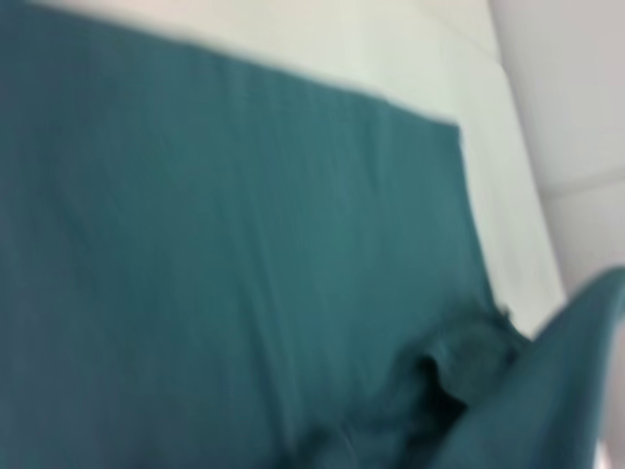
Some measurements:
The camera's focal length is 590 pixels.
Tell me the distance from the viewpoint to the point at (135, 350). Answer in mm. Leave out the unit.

252

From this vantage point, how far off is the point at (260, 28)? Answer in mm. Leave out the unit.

393

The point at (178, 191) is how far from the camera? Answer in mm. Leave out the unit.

293

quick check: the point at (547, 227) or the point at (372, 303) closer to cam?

point at (372, 303)

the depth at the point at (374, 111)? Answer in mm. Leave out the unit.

491

